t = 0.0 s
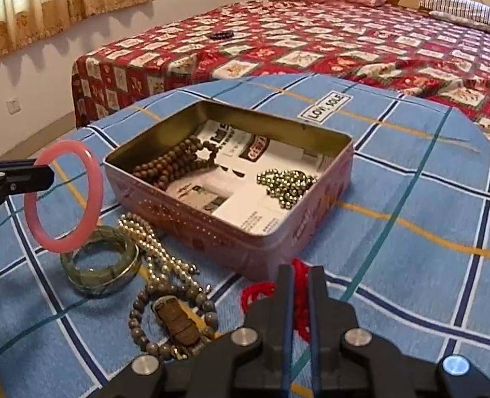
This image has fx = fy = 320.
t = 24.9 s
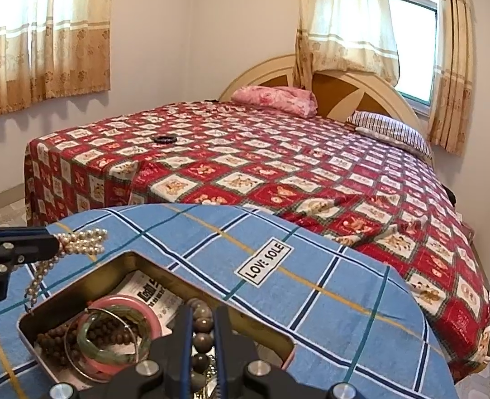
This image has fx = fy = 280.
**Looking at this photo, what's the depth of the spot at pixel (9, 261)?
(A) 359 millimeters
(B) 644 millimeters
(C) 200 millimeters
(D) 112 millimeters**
(D) 112 millimeters

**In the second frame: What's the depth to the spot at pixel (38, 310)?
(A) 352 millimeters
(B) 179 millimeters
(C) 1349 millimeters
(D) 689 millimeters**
(B) 179 millimeters

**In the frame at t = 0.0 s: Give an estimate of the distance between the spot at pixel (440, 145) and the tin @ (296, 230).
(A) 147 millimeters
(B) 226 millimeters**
(B) 226 millimeters

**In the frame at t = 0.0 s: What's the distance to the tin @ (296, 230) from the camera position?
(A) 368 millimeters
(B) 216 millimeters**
(B) 216 millimeters

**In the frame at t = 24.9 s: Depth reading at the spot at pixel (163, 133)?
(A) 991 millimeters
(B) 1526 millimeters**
(A) 991 millimeters

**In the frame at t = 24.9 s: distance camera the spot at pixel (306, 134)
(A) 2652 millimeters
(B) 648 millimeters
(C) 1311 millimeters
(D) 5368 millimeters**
(C) 1311 millimeters

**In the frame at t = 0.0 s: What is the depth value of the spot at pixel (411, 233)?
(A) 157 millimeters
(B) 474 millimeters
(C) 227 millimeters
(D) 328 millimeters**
(C) 227 millimeters

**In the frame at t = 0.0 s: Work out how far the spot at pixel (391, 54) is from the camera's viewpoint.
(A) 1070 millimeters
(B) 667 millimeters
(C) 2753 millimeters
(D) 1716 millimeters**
(B) 667 millimeters

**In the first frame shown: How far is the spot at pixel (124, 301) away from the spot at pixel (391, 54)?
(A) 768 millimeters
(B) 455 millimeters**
(A) 768 millimeters

